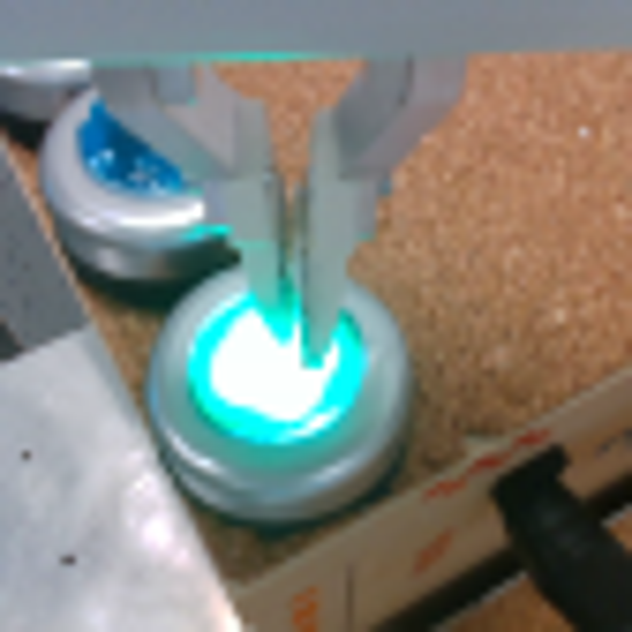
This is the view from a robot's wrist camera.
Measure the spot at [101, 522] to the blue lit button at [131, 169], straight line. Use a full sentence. The vector from the spot at [101, 522] to the blue lit button at [131, 169] has a length of 504 mm.
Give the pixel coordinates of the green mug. No green mug in view, so I can't say.
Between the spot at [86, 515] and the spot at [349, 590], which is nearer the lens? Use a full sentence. Between the spot at [349, 590] and the spot at [86, 515], the one that comes first in depth is the spot at [349, 590].
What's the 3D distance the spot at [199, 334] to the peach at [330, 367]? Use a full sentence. I can't answer that: there isn't a peach in the photo.
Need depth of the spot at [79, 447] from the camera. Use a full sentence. The spot at [79, 447] lies at roughly 701 mm from the camera.
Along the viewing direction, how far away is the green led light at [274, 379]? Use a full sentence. Looking through the camera, the green led light at [274, 379] is about 190 mm away.
